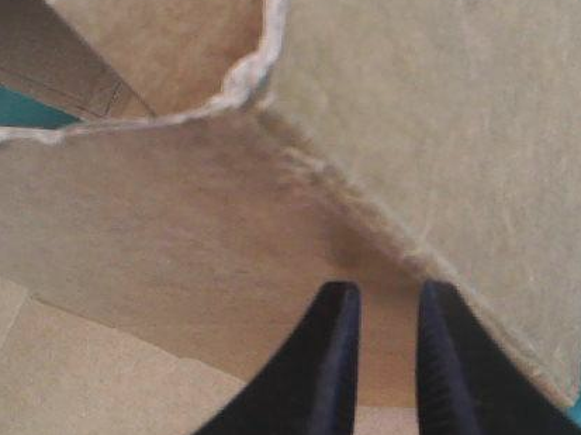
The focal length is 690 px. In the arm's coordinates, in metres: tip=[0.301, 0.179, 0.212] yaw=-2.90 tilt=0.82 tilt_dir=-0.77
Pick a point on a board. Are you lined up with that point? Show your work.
Board: pixel (453, 97)
Going straight down, the gripper lands at: (543, 349)
Offset right in the image ~ 0.013 m, after correcting for the viewing angle (in raw pixels, the point is left of the landing spot)
Offset up in the image ~ 0.043 m
Image right, in the arm's axes = (cos(yaw), sin(yaw)) = (cos(-2.90), sin(-2.90)) = (-0.971, -0.239)
Image up, in the arm's axes = (-sin(yaw), cos(yaw)) = (0.239, -0.971)
Move = offset right * image right + offset up * image up = 0.013 * (-0.971, -0.239) + 0.043 * (0.239, -0.971) = (-0.002, -0.045) m
Goal = tip + move = (0.301, 0.179) + (-0.002, -0.045) = (0.299, 0.134) m
Distance to move = sqrt((-0.002)**2 + (-0.045)**2) = 0.045 m
Lined up (within 0.02 m)? 0.045 >= 0.02, so no
